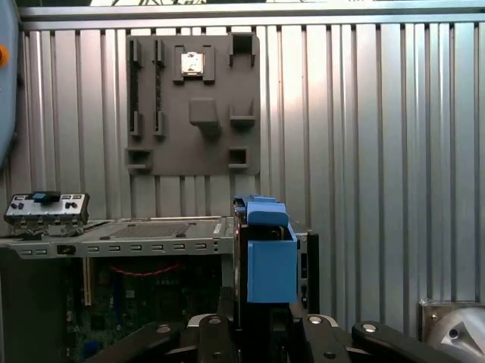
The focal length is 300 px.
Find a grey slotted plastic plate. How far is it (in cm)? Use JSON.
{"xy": [192, 107], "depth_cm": 32.9}
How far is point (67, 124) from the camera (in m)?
0.473
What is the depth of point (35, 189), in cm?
47.5
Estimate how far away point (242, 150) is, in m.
0.443
